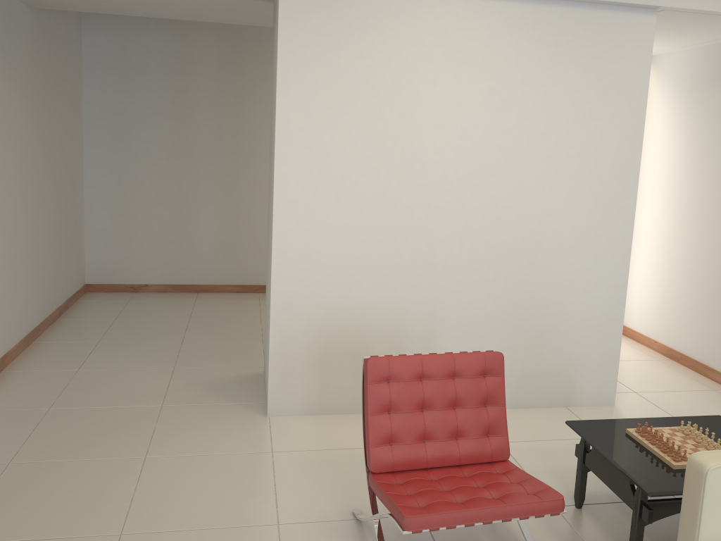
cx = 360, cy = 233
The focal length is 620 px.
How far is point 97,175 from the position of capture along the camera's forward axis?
690 cm

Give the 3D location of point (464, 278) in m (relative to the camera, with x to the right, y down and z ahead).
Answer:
(0.69, 0.30, 4.17)

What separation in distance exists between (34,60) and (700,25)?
5.24m

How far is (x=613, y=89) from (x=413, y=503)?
303 cm

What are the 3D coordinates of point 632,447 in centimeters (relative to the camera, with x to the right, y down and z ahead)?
(129, 101, 295)

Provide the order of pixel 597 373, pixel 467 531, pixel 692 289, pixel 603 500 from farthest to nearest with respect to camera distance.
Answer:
pixel 692 289
pixel 597 373
pixel 603 500
pixel 467 531

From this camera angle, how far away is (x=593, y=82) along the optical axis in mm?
4132

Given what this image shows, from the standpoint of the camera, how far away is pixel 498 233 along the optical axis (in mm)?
4166

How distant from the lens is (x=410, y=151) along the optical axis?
3976mm

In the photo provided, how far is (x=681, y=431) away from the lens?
310 centimetres

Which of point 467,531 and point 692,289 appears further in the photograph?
point 692,289

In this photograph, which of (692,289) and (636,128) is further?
(692,289)

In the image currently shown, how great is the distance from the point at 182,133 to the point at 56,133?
143cm

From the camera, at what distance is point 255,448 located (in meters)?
3.63

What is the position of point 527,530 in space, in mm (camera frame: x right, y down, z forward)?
(748, 1330, 2799)

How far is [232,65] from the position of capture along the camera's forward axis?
22.9 ft

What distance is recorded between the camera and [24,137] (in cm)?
503

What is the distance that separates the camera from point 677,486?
8.57 feet

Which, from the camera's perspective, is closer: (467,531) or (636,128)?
(467,531)

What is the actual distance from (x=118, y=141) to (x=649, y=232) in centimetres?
562

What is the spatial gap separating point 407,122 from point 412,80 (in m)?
0.26

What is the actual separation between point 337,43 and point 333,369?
2.07 m

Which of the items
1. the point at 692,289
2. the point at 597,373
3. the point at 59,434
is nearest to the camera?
the point at 59,434
